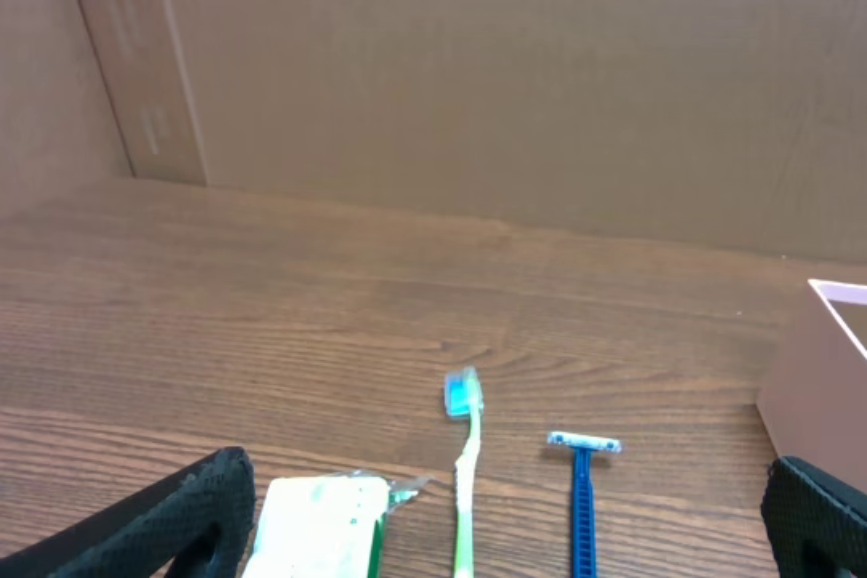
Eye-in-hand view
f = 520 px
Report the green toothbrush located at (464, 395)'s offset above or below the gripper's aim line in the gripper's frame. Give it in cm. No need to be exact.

14 centimetres down

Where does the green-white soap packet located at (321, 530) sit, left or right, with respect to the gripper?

left

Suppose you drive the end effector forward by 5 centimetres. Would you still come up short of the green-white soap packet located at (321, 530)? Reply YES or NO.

YES

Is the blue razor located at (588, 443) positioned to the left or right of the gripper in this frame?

right

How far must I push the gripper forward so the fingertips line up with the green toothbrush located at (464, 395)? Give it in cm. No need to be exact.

21 centimetres

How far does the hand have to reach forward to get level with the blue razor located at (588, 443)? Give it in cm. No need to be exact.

17 centimetres

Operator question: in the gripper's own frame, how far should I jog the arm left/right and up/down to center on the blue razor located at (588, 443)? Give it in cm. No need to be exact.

4 centimetres to the right, 15 centimetres down

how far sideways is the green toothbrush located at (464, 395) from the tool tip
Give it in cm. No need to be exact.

3 centimetres to the left

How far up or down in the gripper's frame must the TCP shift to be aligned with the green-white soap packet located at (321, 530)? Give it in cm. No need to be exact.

13 centimetres down

